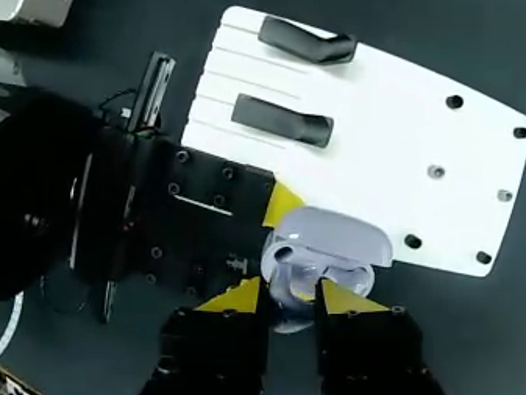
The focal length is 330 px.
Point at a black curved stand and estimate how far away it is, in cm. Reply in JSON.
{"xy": [281, 122], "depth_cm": 22.4}
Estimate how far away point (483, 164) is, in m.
0.256
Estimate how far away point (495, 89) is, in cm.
26.2
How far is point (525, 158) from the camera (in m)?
0.258
